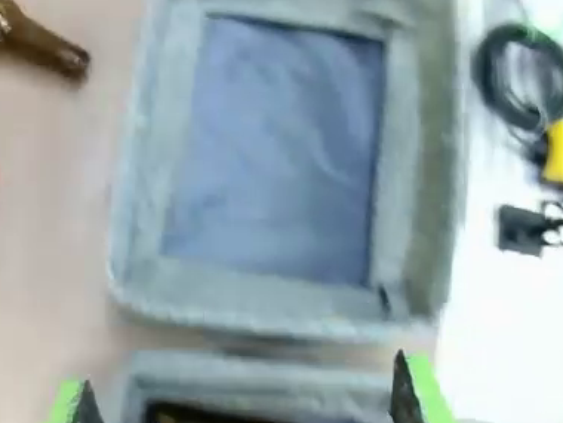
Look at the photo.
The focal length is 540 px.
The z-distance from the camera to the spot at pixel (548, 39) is 0.668 m.
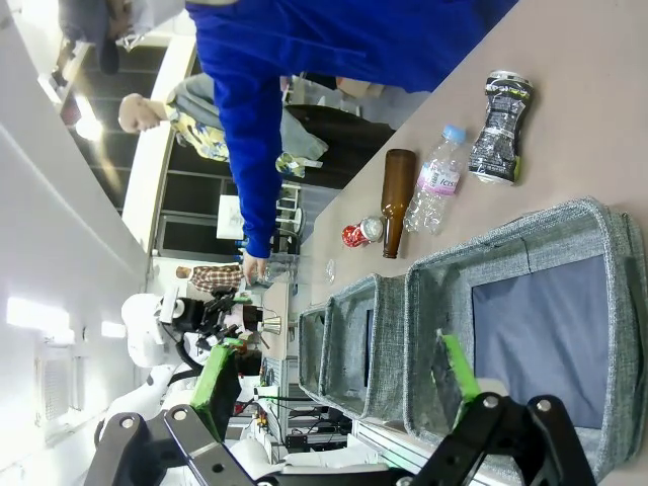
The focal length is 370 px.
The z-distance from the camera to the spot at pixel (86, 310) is 3.092 m.
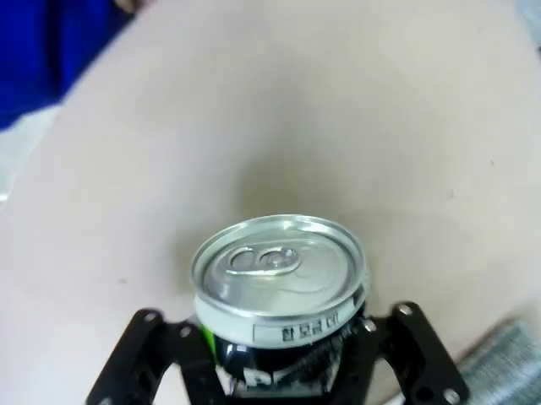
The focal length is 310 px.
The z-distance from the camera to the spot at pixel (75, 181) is 0.146 m.
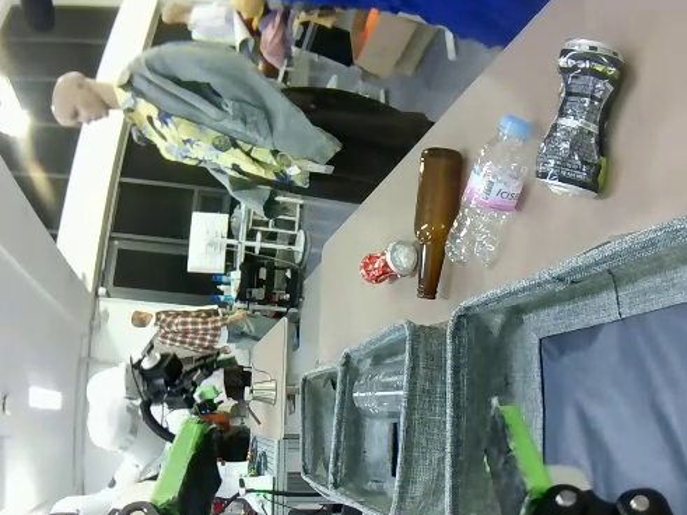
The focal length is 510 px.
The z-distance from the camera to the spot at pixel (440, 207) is 0.633 m.
